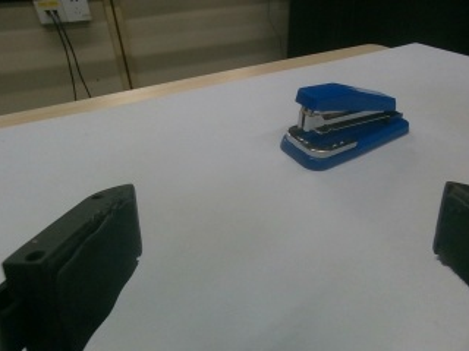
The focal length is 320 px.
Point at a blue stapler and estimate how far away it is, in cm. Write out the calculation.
Position in the image: (351, 120)
Edges: (282, 142), (390, 96)
Apparent span = sqrt((390 - 282)^2 + (142 - 96)^2) = 117 px
Actual span ≈ 11.3 cm
Depth = focal length * actual span / apparent span = 320 * 11.3 / 117 = 30.9 cm
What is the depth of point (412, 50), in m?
0.566
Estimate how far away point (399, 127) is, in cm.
31.6
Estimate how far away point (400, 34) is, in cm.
102.2
